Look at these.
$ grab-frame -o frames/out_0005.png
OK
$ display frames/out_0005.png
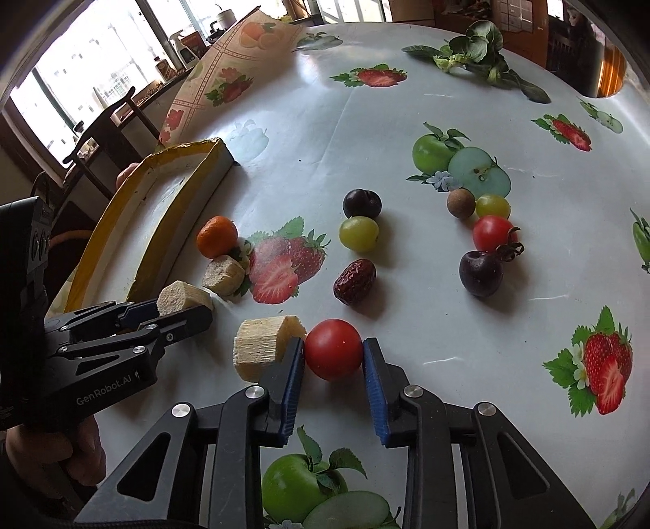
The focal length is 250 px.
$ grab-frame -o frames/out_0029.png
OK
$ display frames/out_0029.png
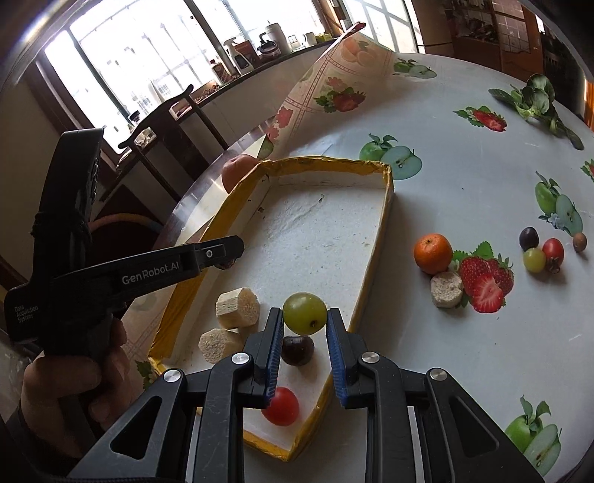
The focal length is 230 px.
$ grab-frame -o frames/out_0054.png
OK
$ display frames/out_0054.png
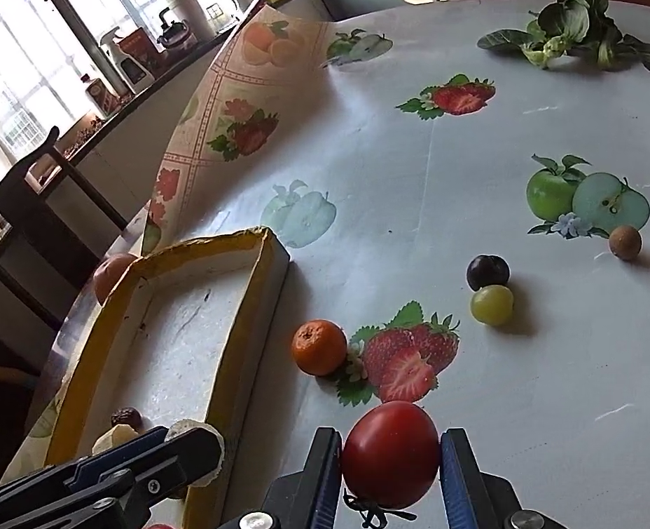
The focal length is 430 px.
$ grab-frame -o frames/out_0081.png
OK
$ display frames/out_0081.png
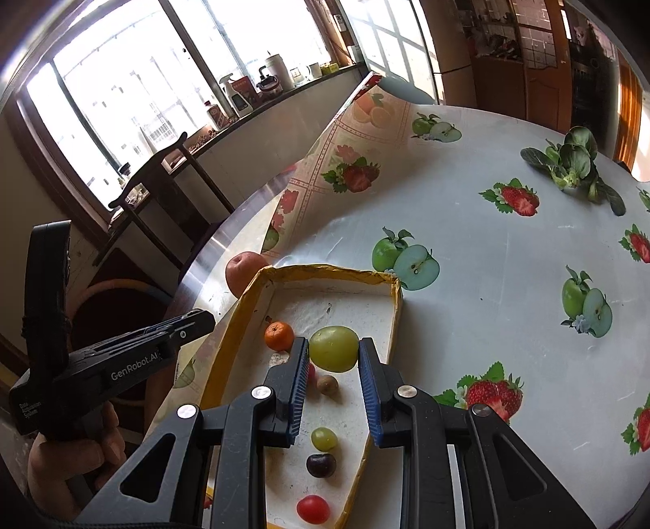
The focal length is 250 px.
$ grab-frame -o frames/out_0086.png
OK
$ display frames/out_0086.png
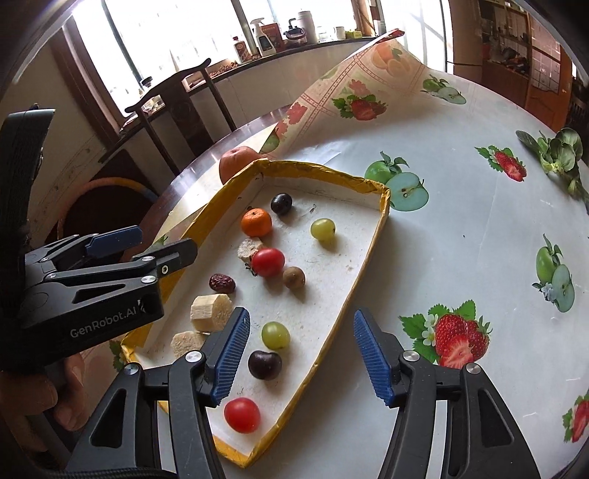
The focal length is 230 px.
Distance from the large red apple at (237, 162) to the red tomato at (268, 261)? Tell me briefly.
Around 16.3cm, point to point.
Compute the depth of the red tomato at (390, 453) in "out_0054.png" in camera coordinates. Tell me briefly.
It's about 10.7cm away.
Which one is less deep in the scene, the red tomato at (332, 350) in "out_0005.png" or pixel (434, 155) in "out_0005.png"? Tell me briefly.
The red tomato at (332, 350) in "out_0005.png", I think.
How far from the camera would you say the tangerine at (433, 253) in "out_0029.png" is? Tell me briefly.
Somewhere near 16.5cm.
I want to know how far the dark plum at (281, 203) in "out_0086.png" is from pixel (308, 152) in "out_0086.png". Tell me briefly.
Estimated: 12.4cm.
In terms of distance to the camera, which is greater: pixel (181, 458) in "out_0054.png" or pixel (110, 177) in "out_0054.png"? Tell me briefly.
Farther: pixel (110, 177) in "out_0054.png"
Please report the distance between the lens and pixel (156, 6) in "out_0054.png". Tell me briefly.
129.1cm or so.
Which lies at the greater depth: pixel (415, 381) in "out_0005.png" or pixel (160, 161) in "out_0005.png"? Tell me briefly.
Pixel (160, 161) in "out_0005.png" is the more distant one.
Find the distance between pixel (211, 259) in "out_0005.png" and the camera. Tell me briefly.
The camera is 20.2cm from pixel (211, 259) in "out_0005.png".
